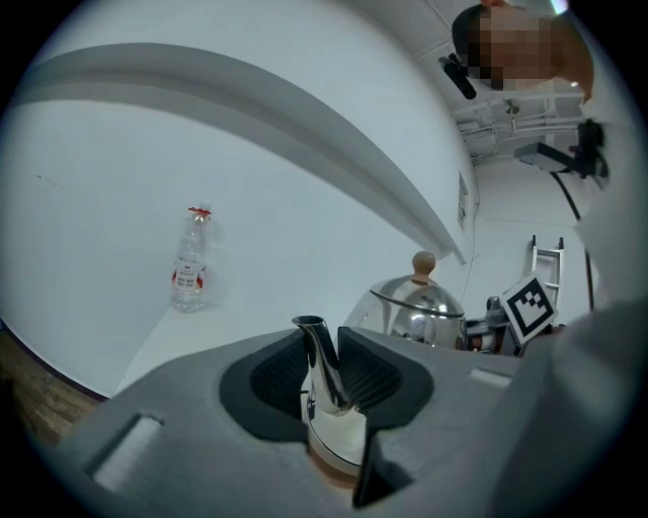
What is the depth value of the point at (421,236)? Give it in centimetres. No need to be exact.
about 103 centimetres
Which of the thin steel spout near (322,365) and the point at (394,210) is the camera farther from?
the point at (394,210)
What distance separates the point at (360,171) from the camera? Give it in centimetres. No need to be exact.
about 65 centimetres
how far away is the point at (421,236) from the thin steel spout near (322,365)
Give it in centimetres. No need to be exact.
about 121 centimetres
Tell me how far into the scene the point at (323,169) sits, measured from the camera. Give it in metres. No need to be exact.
about 0.56 metres
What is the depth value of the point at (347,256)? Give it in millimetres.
about 684 millimetres
